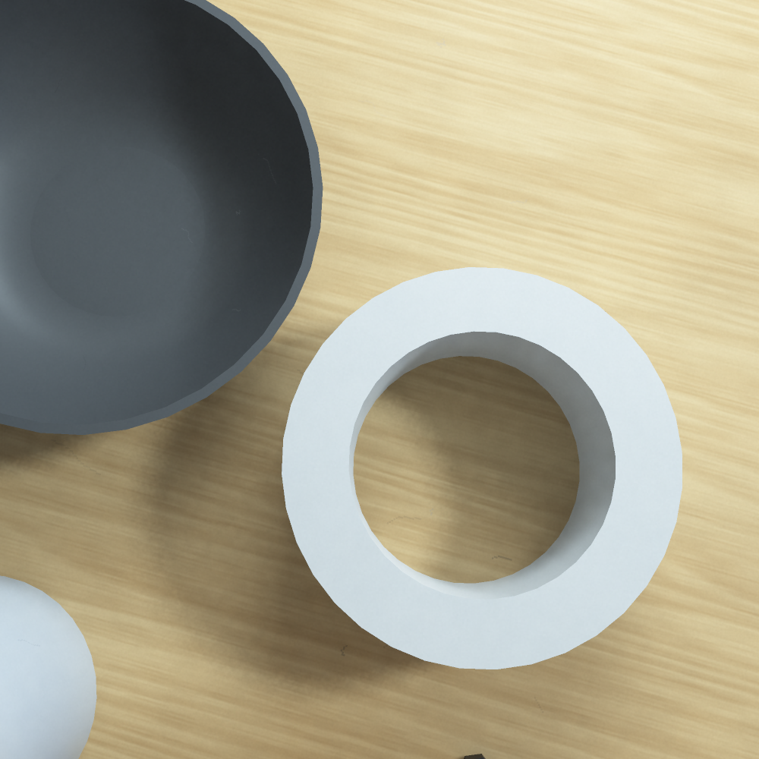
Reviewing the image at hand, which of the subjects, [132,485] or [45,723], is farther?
[132,485]

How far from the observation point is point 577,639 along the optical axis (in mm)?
260

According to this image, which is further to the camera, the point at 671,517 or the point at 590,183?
the point at 590,183

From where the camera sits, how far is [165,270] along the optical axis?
31.8 cm

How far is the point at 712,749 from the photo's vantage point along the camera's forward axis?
0.30 meters

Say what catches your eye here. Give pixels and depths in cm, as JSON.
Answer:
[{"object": "bowl", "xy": [143, 208], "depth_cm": 32.1}]

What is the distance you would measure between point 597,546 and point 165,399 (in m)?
0.13

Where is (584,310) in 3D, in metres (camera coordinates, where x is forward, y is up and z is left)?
(0.272, 0.020, -0.059)

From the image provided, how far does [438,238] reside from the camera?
324mm

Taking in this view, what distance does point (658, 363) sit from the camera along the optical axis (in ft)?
1.04

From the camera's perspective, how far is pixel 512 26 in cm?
33.3

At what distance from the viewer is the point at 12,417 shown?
0.900 feet

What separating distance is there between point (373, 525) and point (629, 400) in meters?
0.10

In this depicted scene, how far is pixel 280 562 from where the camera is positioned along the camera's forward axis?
0.31 meters

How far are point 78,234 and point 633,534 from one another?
20.5 cm

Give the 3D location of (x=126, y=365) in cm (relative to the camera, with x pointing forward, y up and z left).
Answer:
(30.7, 0.5, 8.3)

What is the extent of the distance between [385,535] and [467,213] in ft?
0.37

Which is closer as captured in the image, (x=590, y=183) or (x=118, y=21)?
(x=118, y=21)
